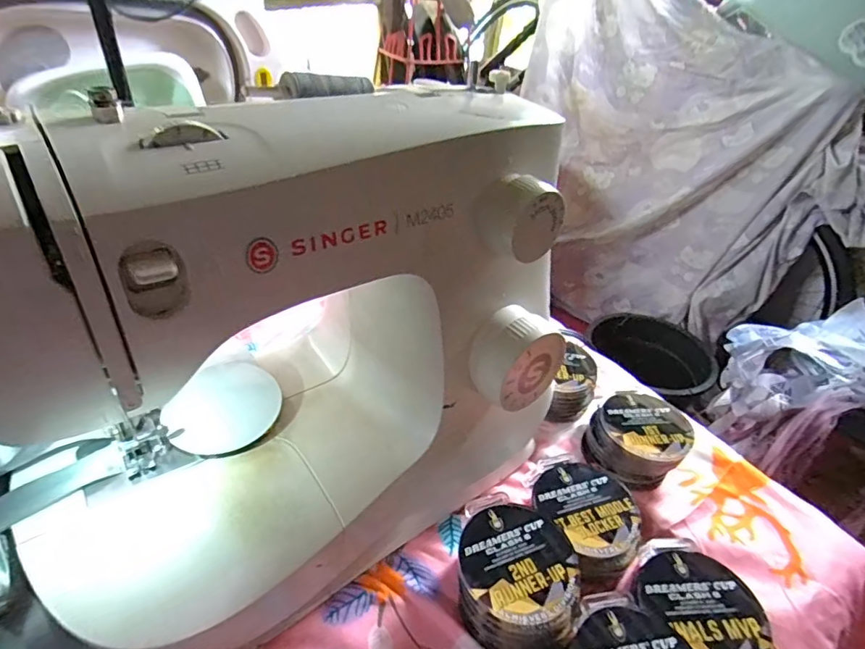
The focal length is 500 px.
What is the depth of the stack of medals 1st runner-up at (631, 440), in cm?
43.4
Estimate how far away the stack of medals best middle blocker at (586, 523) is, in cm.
36.6
